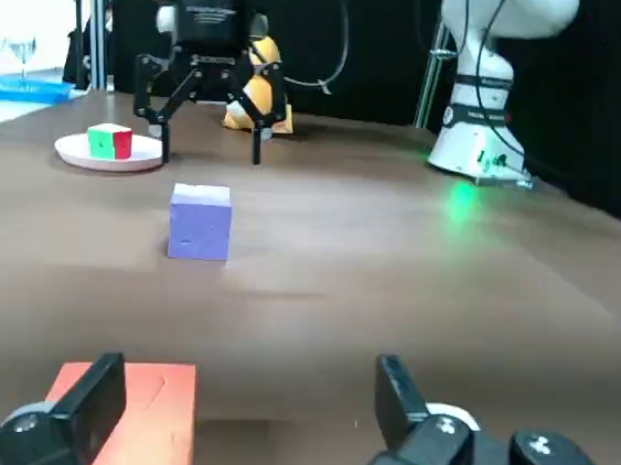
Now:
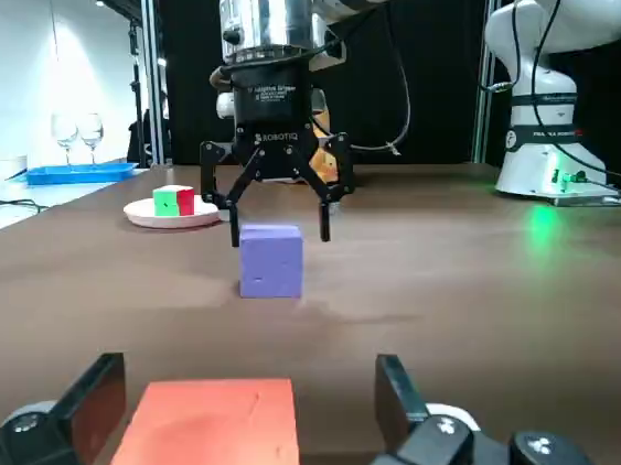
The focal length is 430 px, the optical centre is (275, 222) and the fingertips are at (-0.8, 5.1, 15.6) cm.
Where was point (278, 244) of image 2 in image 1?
[209, 210]
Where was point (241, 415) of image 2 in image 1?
[143, 401]
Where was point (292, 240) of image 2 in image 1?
[223, 208]
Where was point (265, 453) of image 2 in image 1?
[161, 439]
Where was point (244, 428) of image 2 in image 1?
[145, 413]
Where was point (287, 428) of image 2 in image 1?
[185, 415]
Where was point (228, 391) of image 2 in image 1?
[136, 376]
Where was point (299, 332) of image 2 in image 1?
[220, 300]
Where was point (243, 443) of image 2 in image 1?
[141, 429]
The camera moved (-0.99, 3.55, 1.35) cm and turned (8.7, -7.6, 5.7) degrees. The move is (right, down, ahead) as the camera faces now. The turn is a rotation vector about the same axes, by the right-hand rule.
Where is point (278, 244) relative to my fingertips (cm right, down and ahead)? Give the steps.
Match in image 1: (209, 210)
Lens distortion: small
With the camera's turn undone = (209, 210) rotated by (-8.7, 7.6, -5.7) degrees = (269, 279)
Parallax in y = 279 − 244 = 35 px
Pixels from centre = 279 − 222 = 57 px
Depth = (focal length × move down − pixels from centre × move ahead) ÷ parallax = (430 × 3.55 − 57 × 1.35) ÷ 35 = (1526.5 − 76.95) ÷ 35 = 1449.55 ÷ 35 = 41.4 cm
Right of the camera = (x − centre x) × depth ÷ focal length = (278 − 275) × 41.4 ÷ 430 = 0.3 cm
Down from the camera = (y − centre y) × depth ÷ focal length = (244 − 222) × 41.4 ÷ 430 = 2.1 cm
Offset = (right, down, depth) − fingertips = (0.3, 2.1, 41.4) − (-0.8, 5.1, 15.6) = (1.1, -3.0, 25.8) cm
Between the fingers? no
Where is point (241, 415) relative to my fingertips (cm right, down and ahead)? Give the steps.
Match in image 1: (143, 401)
Lens distortion: small
With the camera's turn undone = (143, 401) rotated by (-8.7, 7.6, -5.7) degrees = (218, 487)
Parallax in y = 487 − 415 = 72 px
Pixels from centre = 487 − 222 = 265 px
Depth = (focal length × move down − pixels from centre × move ahead) ÷ parallax = (430 × 3.55 − 265 × 1.35) ÷ 72 = (1526.5 − 357.75) ÷ 72 = 1168.75 ÷ 72 = 16.2 cm
Right of the camera = (x − centre x) × depth ÷ focal length = (241 − 275) × 16.2 ÷ 430 = -1.3 cm
Down from the camera = (y − centre y) × depth ÷ focal length = (415 − 222) × 16.2 ÷ 430 = 7.3 cm
Offset = (right, down, depth) − fingertips = (-1.3, 7.3, 16.2) − (-0.8, 5.1, 15.6) = (-0.5, 2.2, 0.6) cm
Between the fingers? no
